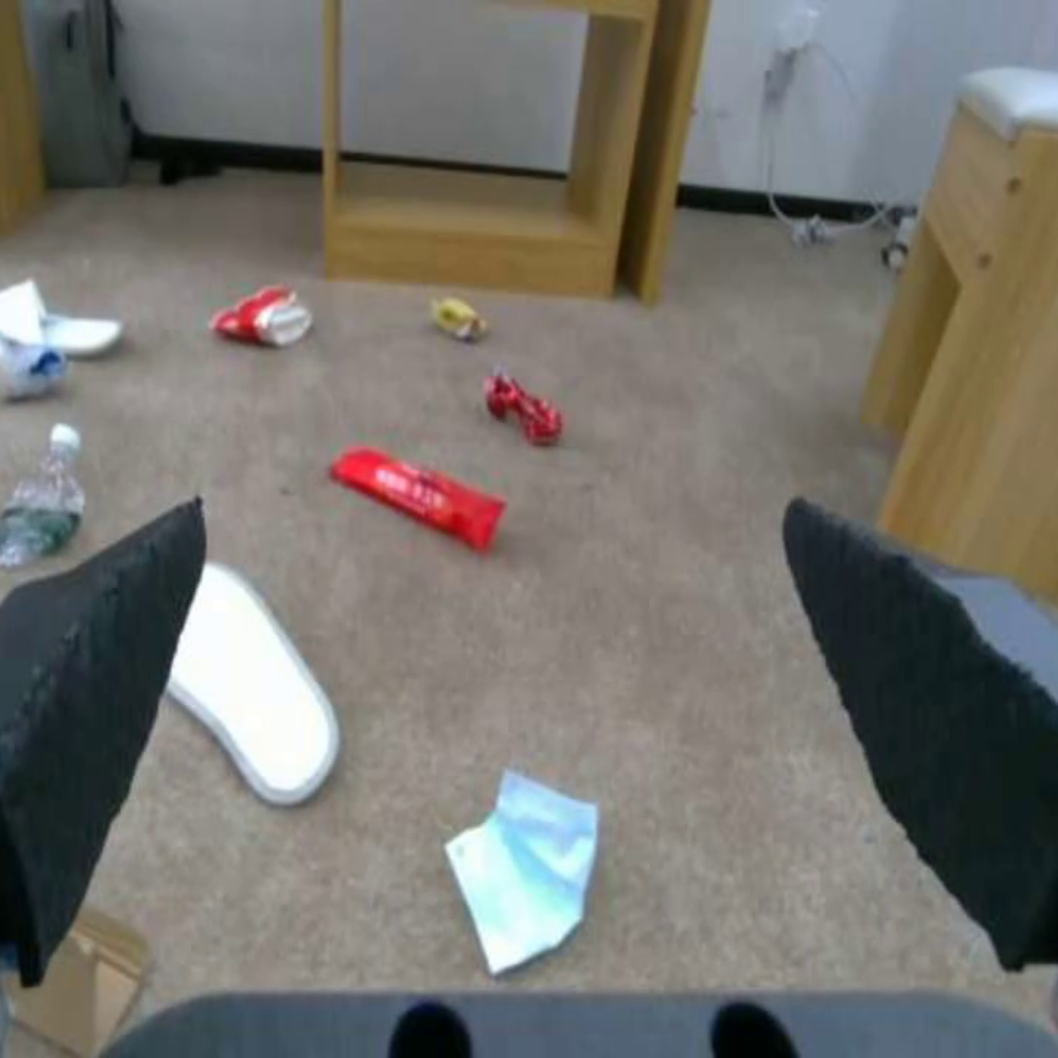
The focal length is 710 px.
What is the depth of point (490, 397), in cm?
103.8
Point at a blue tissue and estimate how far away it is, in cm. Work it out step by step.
Position in the image: (526, 867)
Edges: (460, 889), (596, 838)
Span in the image = √((596 - 460)² + (889 - 838)²) = 145 px
Physical span ≈ 10.6 cm
Depth = focal length × physical span / span in the image = 710 × 10.6 / 145 = 51.9 cm
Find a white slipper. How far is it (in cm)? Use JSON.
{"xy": [254, 692], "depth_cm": 62.1}
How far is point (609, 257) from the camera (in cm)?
141.2
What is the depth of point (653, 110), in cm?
136.6
